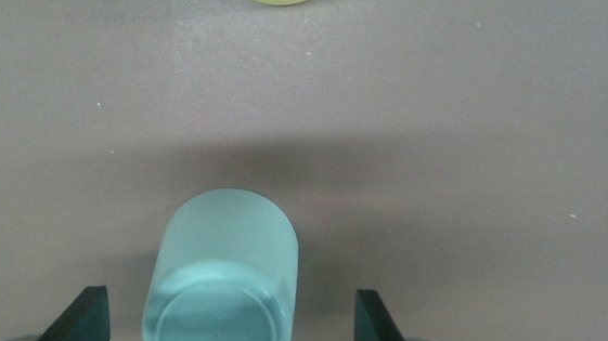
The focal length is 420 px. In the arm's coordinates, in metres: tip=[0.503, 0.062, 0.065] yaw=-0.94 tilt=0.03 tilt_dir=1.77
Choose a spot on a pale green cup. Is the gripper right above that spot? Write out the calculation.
Pale green cup: at (223, 302)
Spot straight below the gripper: (236, 300)
Gap right in the picture: about -0.003 m
Gap up in the picture: about 0.006 m
Picture right, in the arm's axes = (cos(yaw), sin(yaw)) = (cos(-0.94), sin(-0.94)) = (0.590, -0.808)
Picture up, in the arm's axes = (-sin(yaw), cos(yaw)) = (0.808, 0.590)
Move = gap right * picture right + gap up * picture up = -0.003 * (0.590, -0.808) + 0.006 * (0.808, 0.590) = (0.003, 0.006) m
Goal = tip + move = (0.503, 0.062) + (0.003, 0.006) = (0.506, 0.068) m
Distance to move = sqrt(0.003^2 + 0.006^2) = 0.007 m
Lined up (within 0.02 m)? 0.007 < 0.02, so yes
